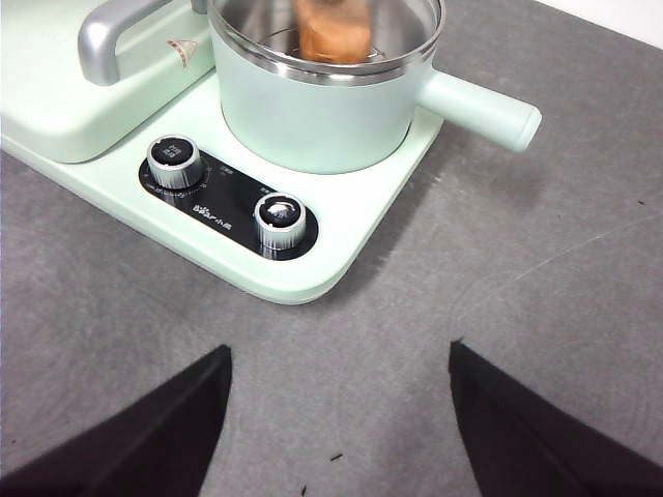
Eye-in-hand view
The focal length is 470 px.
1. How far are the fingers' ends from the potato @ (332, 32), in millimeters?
The fingertips are 254 mm from the potato @ (332, 32).
